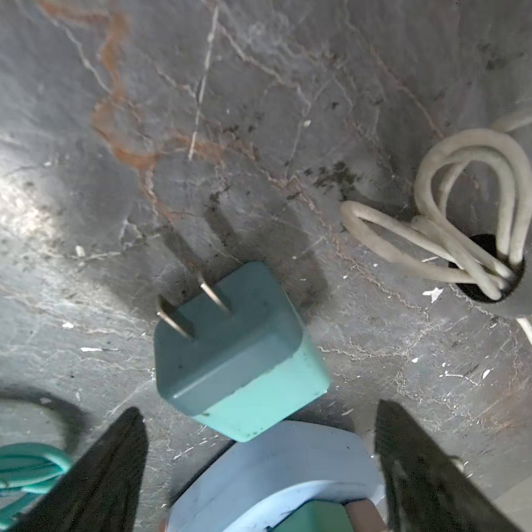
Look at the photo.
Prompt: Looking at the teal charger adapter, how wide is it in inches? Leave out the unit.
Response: 1.6

